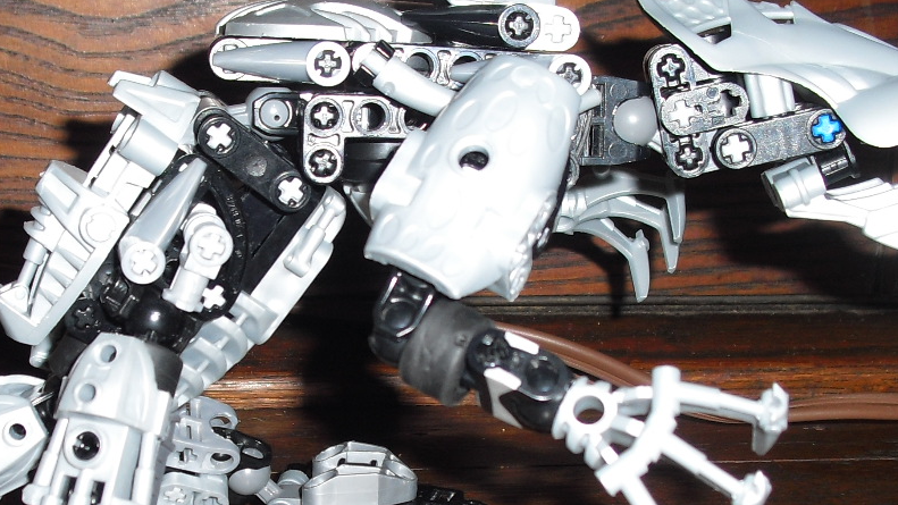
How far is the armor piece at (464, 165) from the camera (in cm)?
30.0
